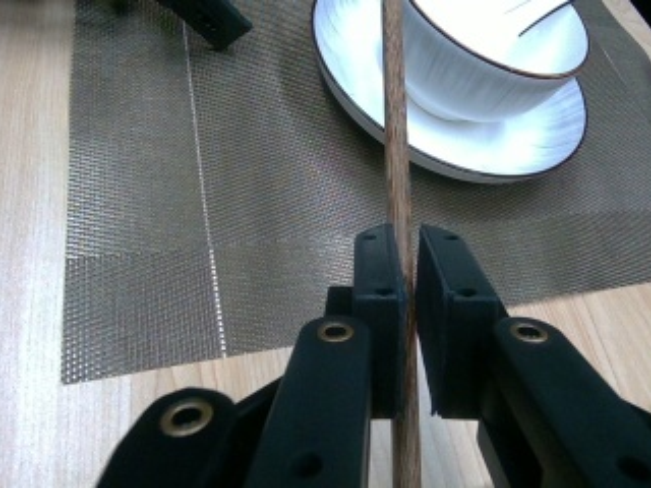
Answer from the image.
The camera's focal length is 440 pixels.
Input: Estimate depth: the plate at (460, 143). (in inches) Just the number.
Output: 10.4
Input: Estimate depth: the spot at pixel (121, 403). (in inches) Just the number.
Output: 6.5
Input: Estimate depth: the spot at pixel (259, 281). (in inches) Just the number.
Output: 7.9
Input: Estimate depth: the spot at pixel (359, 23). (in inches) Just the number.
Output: 10.9
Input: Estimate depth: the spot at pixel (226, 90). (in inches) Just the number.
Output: 9.8
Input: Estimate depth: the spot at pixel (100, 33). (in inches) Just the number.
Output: 9.8
